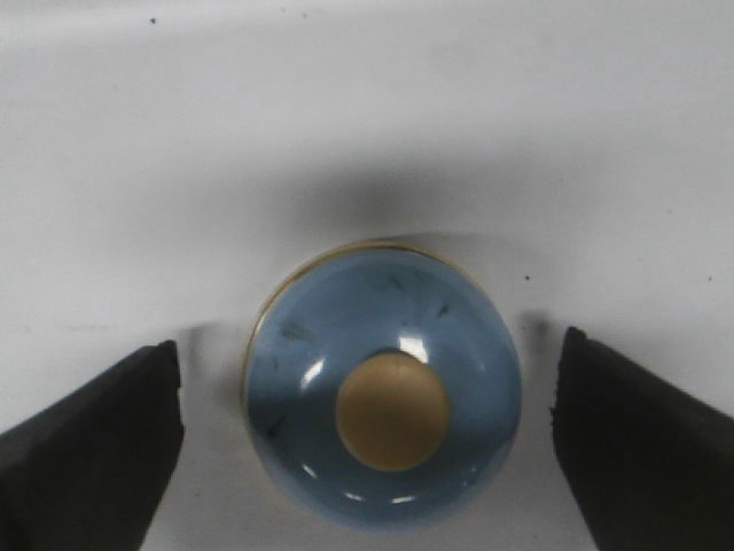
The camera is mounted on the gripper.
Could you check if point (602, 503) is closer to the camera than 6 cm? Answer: no
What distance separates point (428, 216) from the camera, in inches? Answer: approximately 5.7 in
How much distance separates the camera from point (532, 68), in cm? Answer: approximately 14.9 cm
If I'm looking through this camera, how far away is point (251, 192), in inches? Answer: approximately 5.6 in
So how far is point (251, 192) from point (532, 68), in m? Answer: approximately 0.080 m
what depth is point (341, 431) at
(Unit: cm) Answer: approximately 10.0 cm
